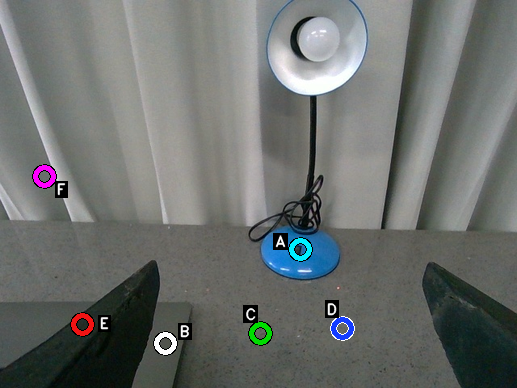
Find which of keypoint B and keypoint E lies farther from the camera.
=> Keypoint B
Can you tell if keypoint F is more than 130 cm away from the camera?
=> No
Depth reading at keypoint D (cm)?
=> 44 cm
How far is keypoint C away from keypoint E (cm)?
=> 39 cm
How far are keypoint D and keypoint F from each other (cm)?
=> 62 cm
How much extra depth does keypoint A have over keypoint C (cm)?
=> 10 cm
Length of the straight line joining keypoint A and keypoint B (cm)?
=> 25 cm
